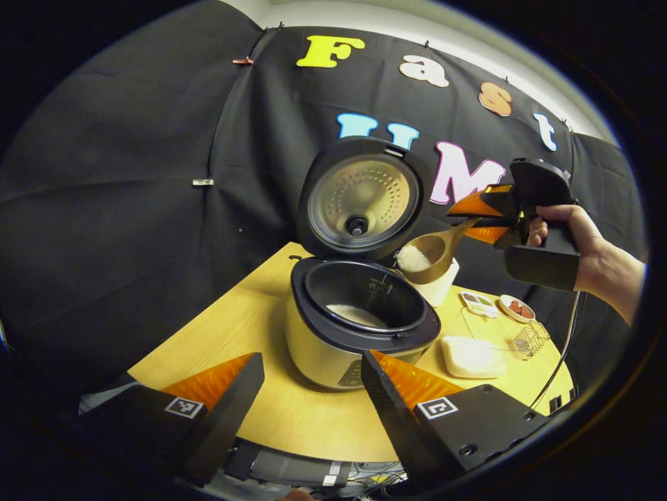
In this image, the depth of the rice cooker @ (348,348) is roughly 233 millimeters.
In this image, the depth of the surface at (273,217) is roughly 870 millimeters.
In this image, the depth of the surface at (287,199) is roughly 844 millimeters.
In this image, the depth of the surface at (344,182) is roughly 348 millimeters.
In this image, the depth of the surface at (396,396) is roughly 83 millimeters.
In this image, the depth of the surface at (301,307) is roughly 284 millimeters.
